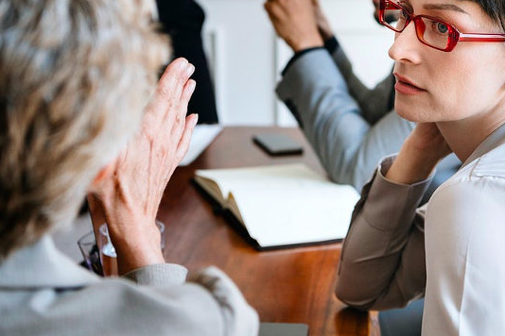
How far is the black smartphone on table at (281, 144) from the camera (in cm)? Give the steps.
Endpoints: (254, 143), (300, 144)
True size ≈ 11.5 cm
Apparent size = √((300 - 254)² + (144 - 143)²) = 46 px
Focal length ≈ 780 px
Depth = focal length × true size / apparent size = 780 × 11.5 / 46 = 195.0 cm
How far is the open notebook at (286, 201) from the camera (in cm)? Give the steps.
Endpoints: (218, 205), (359, 196)
True size ≈ 26.0 cm
Apparent size = √((359 - 218)² + (205 - 196)²) = 141 px
Depth = focal length × true size / apparent size = 780 × 26.0 / 141 = 143.8 cm
